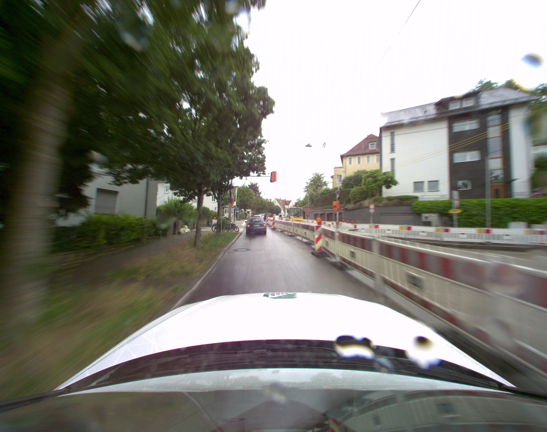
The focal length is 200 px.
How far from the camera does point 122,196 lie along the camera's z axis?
12400 mm

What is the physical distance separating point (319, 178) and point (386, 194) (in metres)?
38.2

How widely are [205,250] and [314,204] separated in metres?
28.6

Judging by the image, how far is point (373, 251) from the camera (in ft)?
14.3

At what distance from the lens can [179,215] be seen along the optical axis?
697 inches

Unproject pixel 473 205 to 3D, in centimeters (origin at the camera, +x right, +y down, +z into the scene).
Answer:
(1440, -67, 1506)

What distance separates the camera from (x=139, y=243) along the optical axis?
10271 mm

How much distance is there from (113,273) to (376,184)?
18831 millimetres

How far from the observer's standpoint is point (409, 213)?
1706cm

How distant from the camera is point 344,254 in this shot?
19.6ft

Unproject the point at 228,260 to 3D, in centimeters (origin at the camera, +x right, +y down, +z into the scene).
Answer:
(-172, 156, 712)

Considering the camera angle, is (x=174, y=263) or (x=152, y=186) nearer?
(x=174, y=263)

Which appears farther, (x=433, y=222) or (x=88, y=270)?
(x=433, y=222)

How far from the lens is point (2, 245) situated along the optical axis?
4928 millimetres

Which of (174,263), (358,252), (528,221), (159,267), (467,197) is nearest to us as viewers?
(358,252)

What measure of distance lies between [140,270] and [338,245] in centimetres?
561

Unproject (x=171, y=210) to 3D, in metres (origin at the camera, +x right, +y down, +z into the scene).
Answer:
(-9.08, -0.36, 17.49)

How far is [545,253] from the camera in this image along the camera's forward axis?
35.7 feet

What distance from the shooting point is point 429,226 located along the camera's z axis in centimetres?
1801

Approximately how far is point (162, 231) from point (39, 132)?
40.8 feet

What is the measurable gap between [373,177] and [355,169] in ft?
64.3

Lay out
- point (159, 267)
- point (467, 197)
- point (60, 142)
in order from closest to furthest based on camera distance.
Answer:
point (60, 142)
point (159, 267)
point (467, 197)

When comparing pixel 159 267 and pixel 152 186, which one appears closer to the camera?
pixel 159 267
